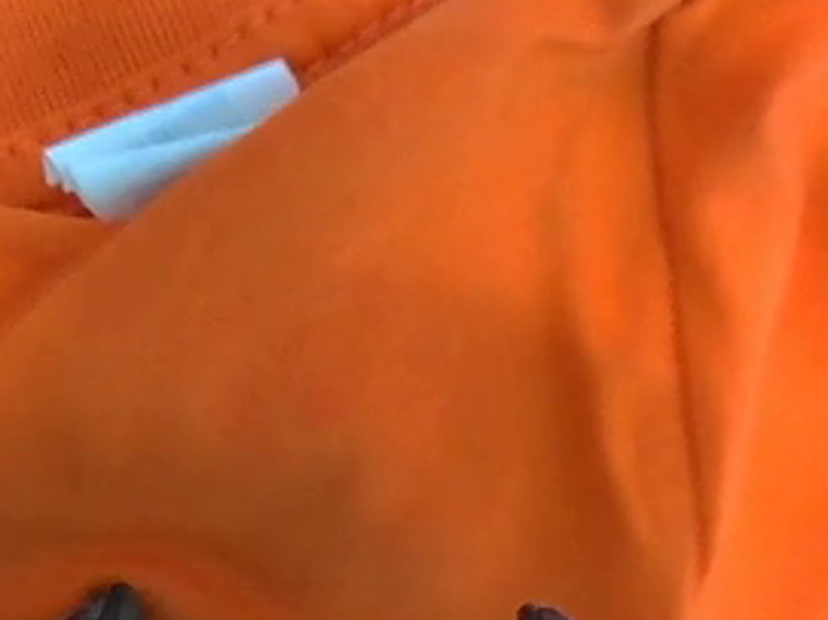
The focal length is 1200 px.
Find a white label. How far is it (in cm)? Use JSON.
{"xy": [120, 163], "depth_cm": 13.1}
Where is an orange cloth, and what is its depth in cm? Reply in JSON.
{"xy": [609, 300], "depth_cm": 15.3}
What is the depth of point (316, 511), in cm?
14.9
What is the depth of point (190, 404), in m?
0.140
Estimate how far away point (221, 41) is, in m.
0.138
